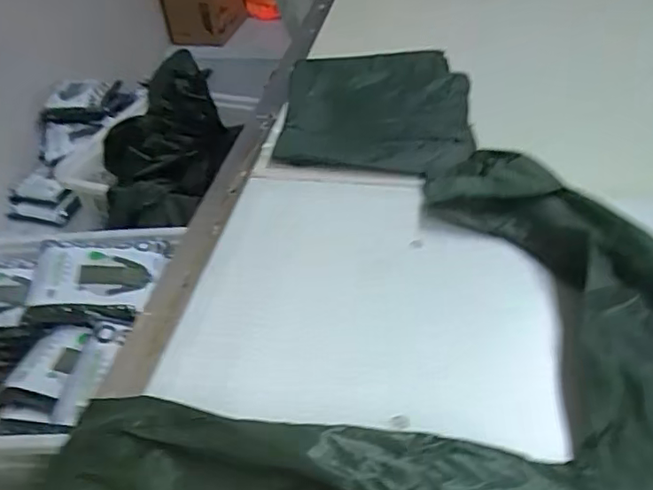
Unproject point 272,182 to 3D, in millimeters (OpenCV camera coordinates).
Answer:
(-73, -85, 789)

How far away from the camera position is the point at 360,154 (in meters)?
0.807

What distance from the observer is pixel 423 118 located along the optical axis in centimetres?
86.9

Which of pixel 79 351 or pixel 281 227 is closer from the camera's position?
pixel 281 227

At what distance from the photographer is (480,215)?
68.4 cm

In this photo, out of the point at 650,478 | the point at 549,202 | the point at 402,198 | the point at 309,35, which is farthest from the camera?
the point at 309,35

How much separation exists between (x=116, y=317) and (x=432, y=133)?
717 mm

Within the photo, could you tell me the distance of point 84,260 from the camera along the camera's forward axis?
123.8 centimetres

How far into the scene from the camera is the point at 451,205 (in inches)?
27.19

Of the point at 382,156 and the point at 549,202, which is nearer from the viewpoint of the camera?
the point at 549,202

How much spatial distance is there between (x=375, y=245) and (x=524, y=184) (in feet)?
0.662

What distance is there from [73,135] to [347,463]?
198.2 cm

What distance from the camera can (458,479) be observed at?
0.404 m

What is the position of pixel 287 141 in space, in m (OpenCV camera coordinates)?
(-0.055, -0.146, 0.829)

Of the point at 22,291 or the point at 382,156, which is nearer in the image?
the point at 382,156

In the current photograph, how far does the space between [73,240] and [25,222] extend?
2.612 ft

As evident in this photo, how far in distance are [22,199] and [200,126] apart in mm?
772

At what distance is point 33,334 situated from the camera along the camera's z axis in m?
1.194

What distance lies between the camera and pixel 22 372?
1121 mm

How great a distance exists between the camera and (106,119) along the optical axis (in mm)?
2062

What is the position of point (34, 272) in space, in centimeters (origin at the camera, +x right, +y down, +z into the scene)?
(-63.2, 6.0, 126.0)

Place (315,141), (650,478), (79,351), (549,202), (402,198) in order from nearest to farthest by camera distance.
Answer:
(650,478) → (549,202) → (402,198) → (315,141) → (79,351)

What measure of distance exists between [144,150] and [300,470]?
1.279 meters
